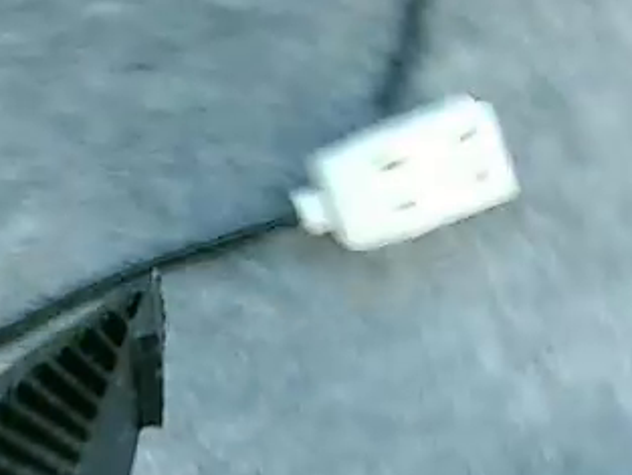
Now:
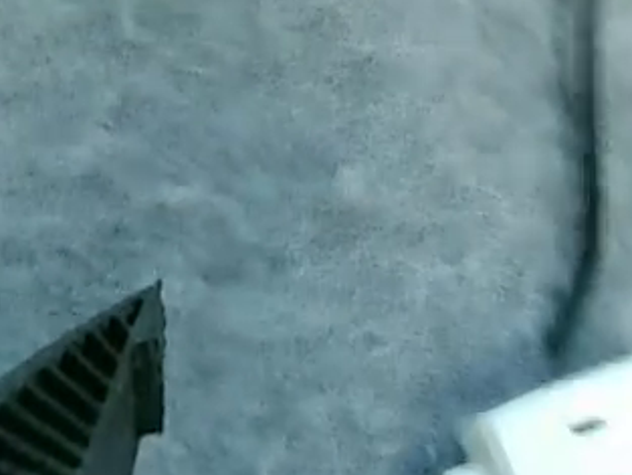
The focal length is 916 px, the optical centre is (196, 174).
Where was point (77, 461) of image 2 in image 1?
on the gripper
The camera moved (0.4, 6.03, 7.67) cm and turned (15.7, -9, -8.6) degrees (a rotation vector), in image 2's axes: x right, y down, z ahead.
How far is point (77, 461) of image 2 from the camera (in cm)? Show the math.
Match in image 1: it moves with the camera, so can't triangulate
Depth ≈ 10.2 cm
